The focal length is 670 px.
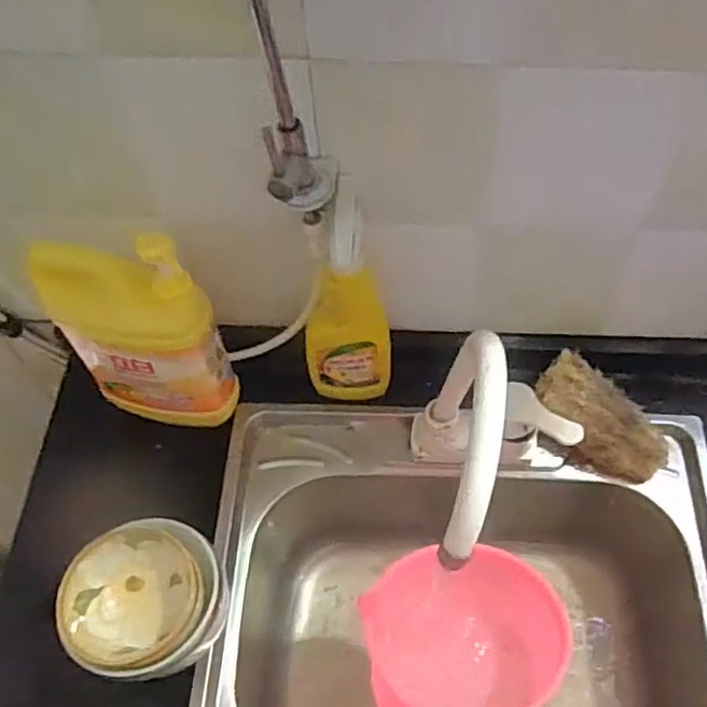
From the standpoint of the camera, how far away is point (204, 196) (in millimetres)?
659

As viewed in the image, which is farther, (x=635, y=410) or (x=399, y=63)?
(x=635, y=410)

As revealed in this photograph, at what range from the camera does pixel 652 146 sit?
0.572 meters

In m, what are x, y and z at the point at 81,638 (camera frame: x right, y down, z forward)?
(-0.227, 0.241, 0.547)

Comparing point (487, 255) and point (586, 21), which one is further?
point (487, 255)

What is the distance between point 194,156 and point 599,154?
0.349 metres

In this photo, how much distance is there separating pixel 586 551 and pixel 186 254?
569mm

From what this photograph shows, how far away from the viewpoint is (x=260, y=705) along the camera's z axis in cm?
67.3

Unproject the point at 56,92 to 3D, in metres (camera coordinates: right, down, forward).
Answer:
(-0.228, -0.196, 0.591)

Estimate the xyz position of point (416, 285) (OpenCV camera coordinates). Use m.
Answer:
(0.064, -0.061, 0.668)

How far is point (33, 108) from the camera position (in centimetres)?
59.8

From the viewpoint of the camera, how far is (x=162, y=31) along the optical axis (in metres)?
0.566

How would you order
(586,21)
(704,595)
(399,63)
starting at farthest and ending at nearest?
1. (704,595)
2. (399,63)
3. (586,21)

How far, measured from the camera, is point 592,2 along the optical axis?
1.591ft

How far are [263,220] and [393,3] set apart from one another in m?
0.225

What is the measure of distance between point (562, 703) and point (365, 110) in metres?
0.631

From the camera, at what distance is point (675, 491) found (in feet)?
2.206

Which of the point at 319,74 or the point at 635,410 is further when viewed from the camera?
the point at 635,410

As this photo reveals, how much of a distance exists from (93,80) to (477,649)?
1.843ft

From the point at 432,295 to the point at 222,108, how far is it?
0.801 feet

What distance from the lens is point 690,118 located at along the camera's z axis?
55.3cm

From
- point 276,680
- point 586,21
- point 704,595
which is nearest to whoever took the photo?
point 586,21

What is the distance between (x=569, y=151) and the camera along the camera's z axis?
58.7 cm
